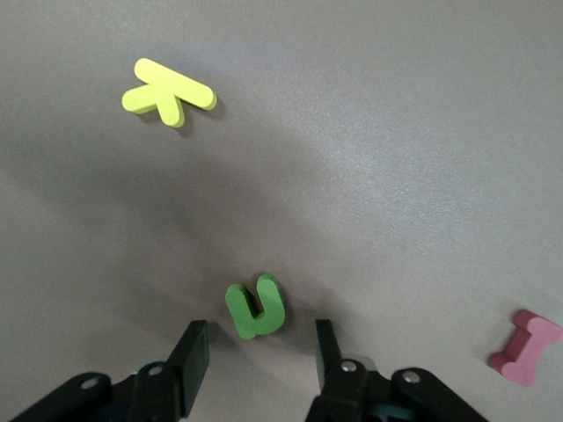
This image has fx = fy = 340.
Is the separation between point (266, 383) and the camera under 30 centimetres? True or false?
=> true
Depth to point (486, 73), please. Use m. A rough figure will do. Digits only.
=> 0.14
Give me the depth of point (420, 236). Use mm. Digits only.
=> 150
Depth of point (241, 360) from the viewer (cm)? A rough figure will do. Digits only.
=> 16
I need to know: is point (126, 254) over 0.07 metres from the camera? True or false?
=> true
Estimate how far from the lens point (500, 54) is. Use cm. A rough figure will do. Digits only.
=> 14
